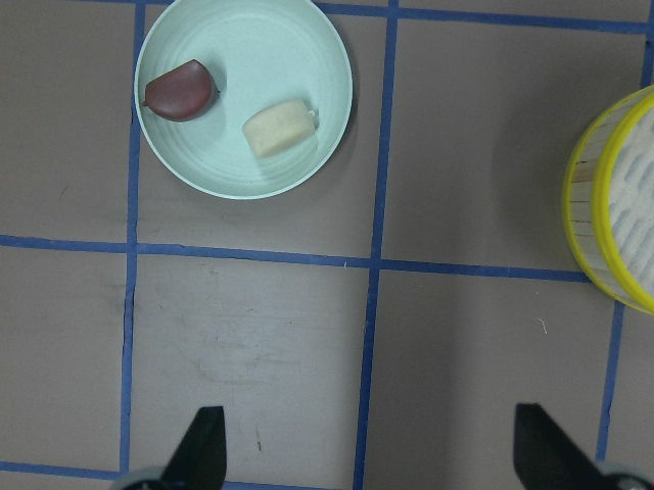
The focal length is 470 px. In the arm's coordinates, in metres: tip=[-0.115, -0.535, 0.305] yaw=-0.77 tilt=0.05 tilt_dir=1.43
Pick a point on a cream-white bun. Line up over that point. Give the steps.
Cream-white bun: at (279, 129)
Going straight down, the gripper lands at: (352, 285)
Gap right in the picture ≈ -0.064 m
Gap up in the picture ≈ 0.145 m
Picture right, in the arm's axes = (cos(yaw), sin(yaw)) = (cos(-0.77), sin(-0.77)) = (0.718, -0.696)
Picture up, in the arm's axes = (-sin(yaw), cos(yaw)) = (0.696, 0.718)
Move = gap right × picture right + gap up × picture up = -0.064 × (0.718, -0.696) + 0.145 × (0.696, 0.718) = (0.055, 0.149) m
Target = tip + move = (-0.115, -0.535) + (0.055, 0.149) = (-0.060, -0.386) m
Distance to move = √(0.055² + 0.149²) = 0.159 m
Lined up to begin with (within 0.02 m)? 0.159 ≥ 0.02, so no
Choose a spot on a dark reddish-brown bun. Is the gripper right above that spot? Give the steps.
Dark reddish-brown bun: at (181, 90)
Going straight down, the gripper lands at: (352, 285)
Gap right in the picture ≈ -0.150 m
Gap up in the picture ≈ 0.179 m
Picture right, in the arm's axes = (cos(yaw), sin(yaw)) = (cos(-0.77), sin(-0.77)) = (0.718, -0.696)
Picture up, in the arm's axes = (-sin(yaw), cos(yaw)) = (0.696, 0.718)
Move = gap right × picture right + gap up × picture up = -0.150 × (0.718, -0.696) + 0.179 × (0.696, 0.718) = (0.017, 0.233) m
Target = tip + move = (-0.115, -0.535) + (0.017, 0.233) = (-0.098, -0.302) m
Distance to move = √(0.017² + 0.233²) = 0.234 m
Lined up (within 0.02 m)? 0.234 ≥ 0.02, so no
